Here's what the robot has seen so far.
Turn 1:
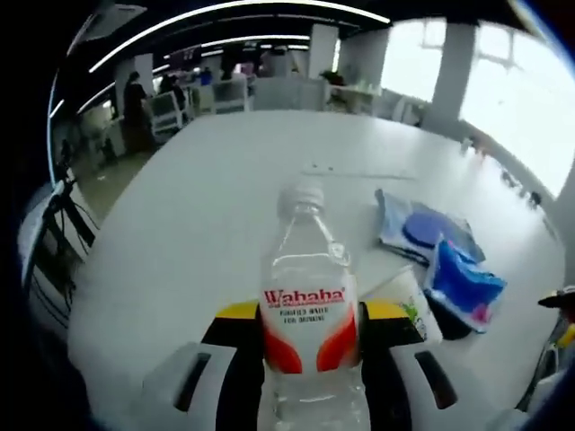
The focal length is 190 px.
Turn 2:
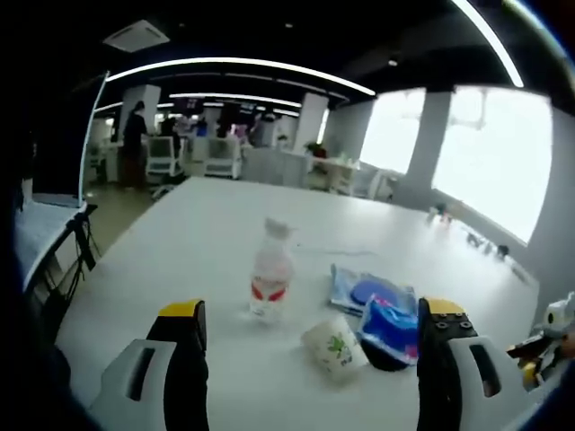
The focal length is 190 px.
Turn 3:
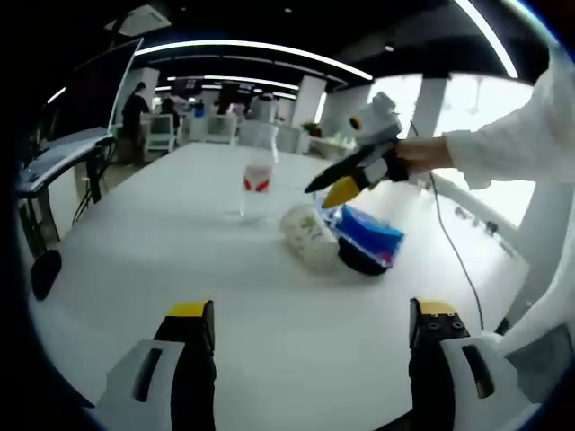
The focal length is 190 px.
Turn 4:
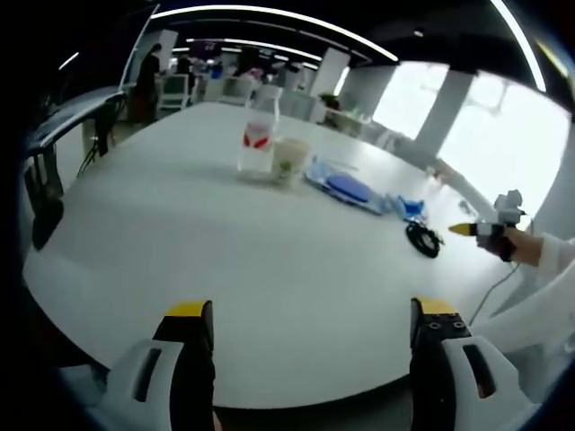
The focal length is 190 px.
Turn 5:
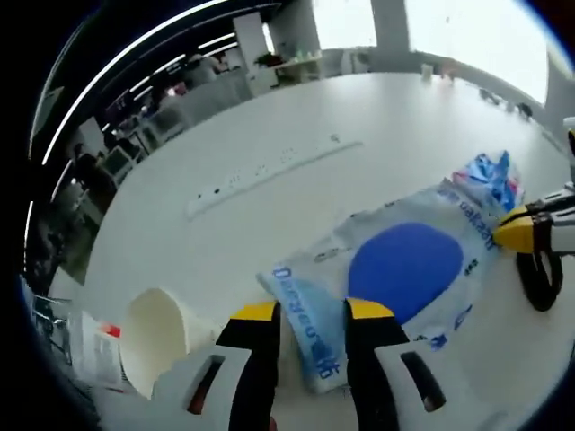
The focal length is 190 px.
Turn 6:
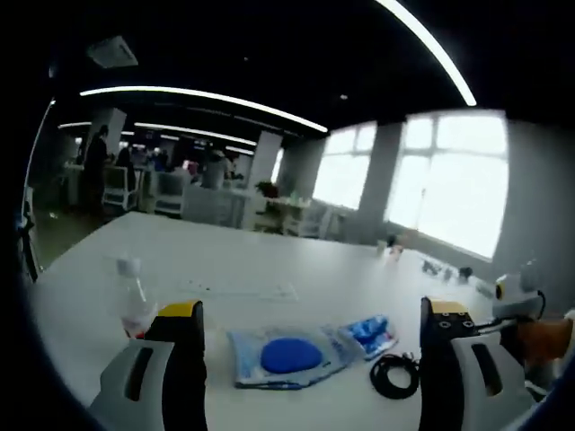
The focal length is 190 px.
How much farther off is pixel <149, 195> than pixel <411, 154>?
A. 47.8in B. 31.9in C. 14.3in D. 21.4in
D.

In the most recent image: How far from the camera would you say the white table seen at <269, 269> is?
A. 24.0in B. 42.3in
A.

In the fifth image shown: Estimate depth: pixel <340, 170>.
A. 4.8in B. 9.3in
B.

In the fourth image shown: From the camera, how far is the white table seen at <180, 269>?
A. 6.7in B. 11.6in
A.

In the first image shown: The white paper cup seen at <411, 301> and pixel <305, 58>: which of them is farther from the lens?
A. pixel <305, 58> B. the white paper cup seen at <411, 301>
A.

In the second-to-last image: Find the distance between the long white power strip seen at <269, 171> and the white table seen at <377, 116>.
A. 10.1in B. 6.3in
A.

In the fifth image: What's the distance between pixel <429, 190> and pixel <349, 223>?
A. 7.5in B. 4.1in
B.

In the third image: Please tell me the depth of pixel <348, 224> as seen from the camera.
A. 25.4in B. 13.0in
B.

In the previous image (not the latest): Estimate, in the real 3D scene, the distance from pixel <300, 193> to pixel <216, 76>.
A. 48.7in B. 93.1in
B.

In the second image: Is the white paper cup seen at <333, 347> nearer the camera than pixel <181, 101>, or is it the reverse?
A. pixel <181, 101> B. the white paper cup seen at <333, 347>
B.

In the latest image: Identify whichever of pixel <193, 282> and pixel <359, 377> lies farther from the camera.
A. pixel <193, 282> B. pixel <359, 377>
A.

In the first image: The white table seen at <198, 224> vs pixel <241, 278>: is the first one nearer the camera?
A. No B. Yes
A.

